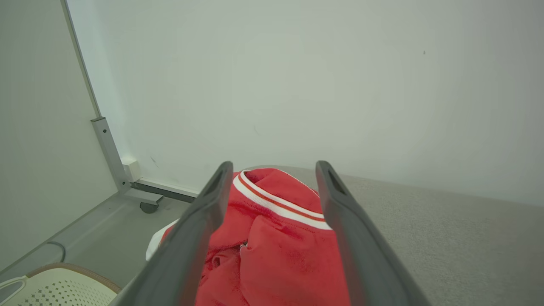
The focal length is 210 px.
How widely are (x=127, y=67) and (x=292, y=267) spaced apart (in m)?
0.80

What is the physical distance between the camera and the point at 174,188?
81.8cm

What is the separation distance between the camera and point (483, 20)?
0.35 metres

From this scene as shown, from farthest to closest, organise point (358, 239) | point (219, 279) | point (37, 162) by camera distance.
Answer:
point (37, 162), point (219, 279), point (358, 239)

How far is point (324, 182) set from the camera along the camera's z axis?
91mm

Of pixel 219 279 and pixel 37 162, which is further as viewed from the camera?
pixel 37 162

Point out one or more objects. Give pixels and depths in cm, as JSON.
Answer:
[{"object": "garment", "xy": [276, 246], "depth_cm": 14.5}, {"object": "grey metal frame leg", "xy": [108, 157], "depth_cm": 76.0}]

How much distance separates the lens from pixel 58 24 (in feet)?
1.87

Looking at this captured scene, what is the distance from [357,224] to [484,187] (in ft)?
1.98

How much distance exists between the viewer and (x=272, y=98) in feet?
1.80

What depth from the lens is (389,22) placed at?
40.6 centimetres

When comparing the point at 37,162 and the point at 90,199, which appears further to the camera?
the point at 90,199

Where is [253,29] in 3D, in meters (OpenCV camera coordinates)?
(-0.040, -0.280, 0.500)

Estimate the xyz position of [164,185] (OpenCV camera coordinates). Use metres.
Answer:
(-0.425, 0.158, 0.834)

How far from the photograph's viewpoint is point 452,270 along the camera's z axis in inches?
8.08

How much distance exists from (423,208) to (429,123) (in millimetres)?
237

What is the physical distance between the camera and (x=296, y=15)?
458 mm

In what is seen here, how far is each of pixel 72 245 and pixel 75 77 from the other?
1.834ft
